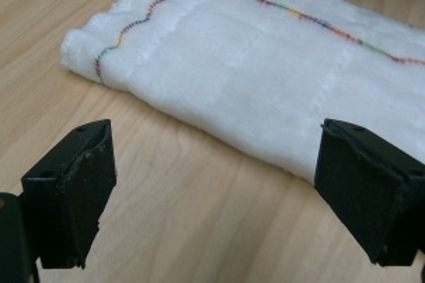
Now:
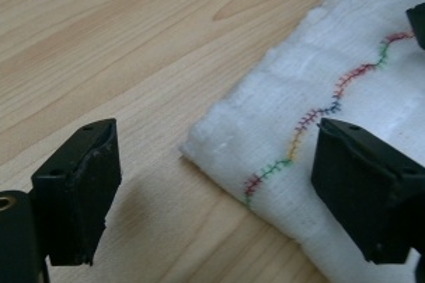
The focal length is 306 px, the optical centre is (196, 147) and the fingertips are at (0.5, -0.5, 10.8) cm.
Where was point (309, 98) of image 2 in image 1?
[130, 19]
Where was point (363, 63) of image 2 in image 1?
out of view
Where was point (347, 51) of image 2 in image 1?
out of view
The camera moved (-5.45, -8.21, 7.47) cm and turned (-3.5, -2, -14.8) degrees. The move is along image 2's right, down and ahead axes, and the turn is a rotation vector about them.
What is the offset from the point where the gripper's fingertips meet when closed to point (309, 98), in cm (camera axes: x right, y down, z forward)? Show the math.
Same point in image 1: (130, 19)
Lens distortion: small
Corrected for the turn = (130, 19) rotated by (3.5, 2, 14.8) degrees = (177, -14)
Parallax in x = 177 - 309 = -132 px
Pixels from centre = 177 - 196 = -19 px
Depth = (focal length * move right - pixels from centre * move ahead) / parallax = (306 * (-5.45) - (-19) * 7.47) / (-132) = (-1667.7 - (-141.93)) / (-132) = -1525.77 / (-132) = 11.6 cm
Right of the camera = (x - centre x) * depth / focal length = (309 - 196) * 11.6 / 306 = 4.3 cm
Down from the camera = (y - centre y) * depth / focal length = (98 - 147) * 11.6 / 306 = -1.9 cm
From the fingertips = (right, down, depth) - fingertips = (4.3, -1.9, 11.6) - (0.5, -0.5, 10.8) = (3.8, -1.4, 0.8) cm
Between the fingers? maybe
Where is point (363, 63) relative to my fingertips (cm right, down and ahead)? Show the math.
Same point in image 1: out of view, so can't triangulate
Depth by eye ≈ 12.4 cm
Right of the camera = (x - centre x) * depth / focal length = (363 - 196) * 12.4 / 306 = 6.8 cm
Down from the camera = (y - centre y) * depth / focal length = (63 - 147) * 12.4 / 306 = -3.4 cm
From the fingertips = (right, down, depth) - fingertips = (6.8, -3.4, 12.4) - (0.5, -0.5, 10.8) = (6.3, -2.9, 1.6) cm
Between the fingers? no
